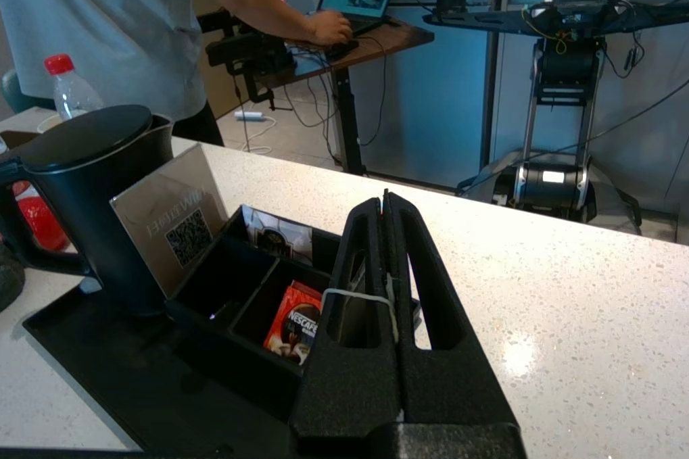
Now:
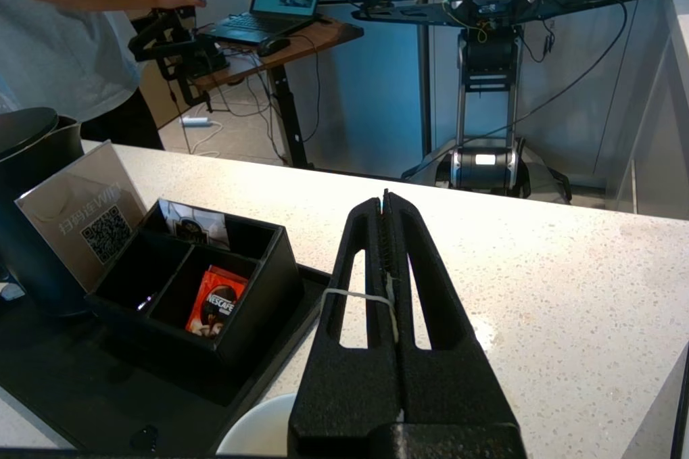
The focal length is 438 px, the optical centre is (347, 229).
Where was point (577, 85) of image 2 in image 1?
[657, 103]
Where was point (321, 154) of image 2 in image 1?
[374, 157]
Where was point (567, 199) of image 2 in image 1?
[636, 223]
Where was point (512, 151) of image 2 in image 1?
[583, 170]
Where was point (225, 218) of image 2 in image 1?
[312, 232]
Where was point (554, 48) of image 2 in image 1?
[640, 63]
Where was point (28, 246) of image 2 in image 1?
[114, 245]
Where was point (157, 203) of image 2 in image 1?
[240, 209]
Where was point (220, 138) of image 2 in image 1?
[273, 133]
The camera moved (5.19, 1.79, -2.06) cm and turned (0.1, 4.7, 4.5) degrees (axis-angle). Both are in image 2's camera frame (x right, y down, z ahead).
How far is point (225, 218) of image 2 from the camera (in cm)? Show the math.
In image 1: (312, 232)
Lens distortion: small
Without the rotation = (312, 232) rotated by (-0.1, -4.7, -4.5) degrees = (276, 237)
Shift in x = 276 - 225 = 51 px
Pixels from centre = 276 - 347 = -71 px
Depth = (focal length * move right - pixels from centre * move ahead) / shift = (438 * 5.19 - (-71) * (-2.06)) / 51 = (2273.22 - 146.26) / 51 = 2126.96 / 51 = 41.7 cm
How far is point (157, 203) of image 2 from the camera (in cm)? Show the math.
In image 1: (240, 209)
Lens distortion: small
Without the rotation = (240, 209) rotated by (-0.1, -4.7, -4.5) degrees = (200, 219)
Shift in x = 200 - 157 = 43 px
Pixels from centre = 200 - 347 = -147 px
Depth = (focal length * move right - pixels from centre * move ahead) / shift = (438 * 5.19 - (-147) * (-2.06)) / 43 = (2273.22 - 302.82) / 43 = 1970.4 / 43 = 45.8 cm
